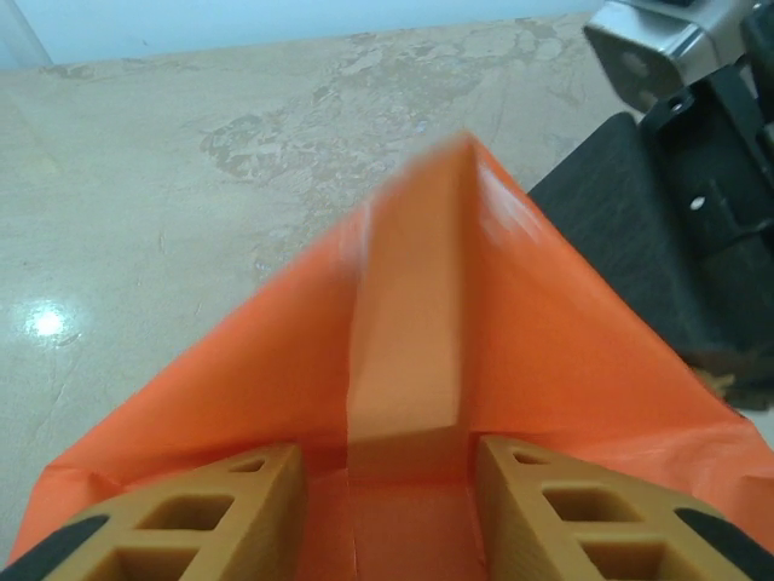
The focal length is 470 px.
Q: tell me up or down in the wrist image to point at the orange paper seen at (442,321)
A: Up.
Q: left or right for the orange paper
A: Right.
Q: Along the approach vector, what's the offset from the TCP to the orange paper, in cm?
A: 0.7 centimetres.
